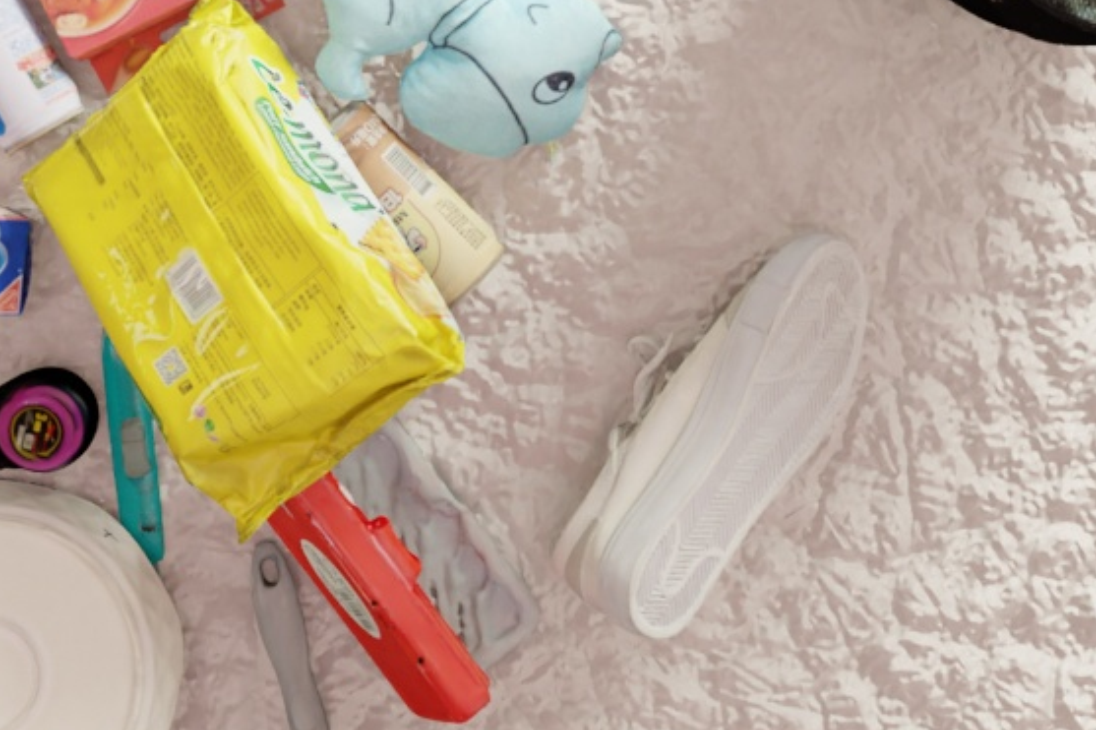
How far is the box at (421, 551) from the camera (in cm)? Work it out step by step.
Opposite edges: (292, 497), (487, 702)
Actual size ~ 15.5 cm
Size in pixels = sqrt((487 - 292)**2 + (702 - 497)**2) = 283 px
Focal length ~ 1810 px
Depth = focal length * actual size / size in pixels = 1810 * 15.5 / 283 = 99.1 cm
